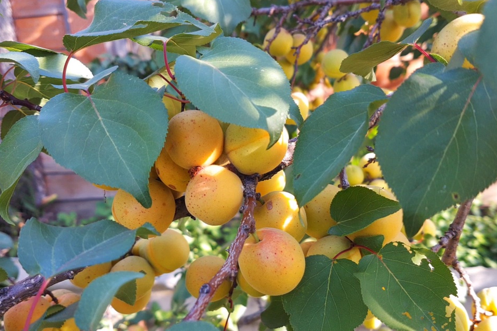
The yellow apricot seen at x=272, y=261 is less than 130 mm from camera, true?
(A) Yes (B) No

(B)

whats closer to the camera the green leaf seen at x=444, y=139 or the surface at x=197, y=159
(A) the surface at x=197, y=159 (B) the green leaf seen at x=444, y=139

(B)

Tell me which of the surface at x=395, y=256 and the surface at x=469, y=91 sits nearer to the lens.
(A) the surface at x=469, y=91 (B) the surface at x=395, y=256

(A)

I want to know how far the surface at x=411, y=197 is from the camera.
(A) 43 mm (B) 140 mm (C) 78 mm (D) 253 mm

(D)

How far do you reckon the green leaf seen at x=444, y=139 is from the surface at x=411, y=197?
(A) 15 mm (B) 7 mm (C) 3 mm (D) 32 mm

(D)

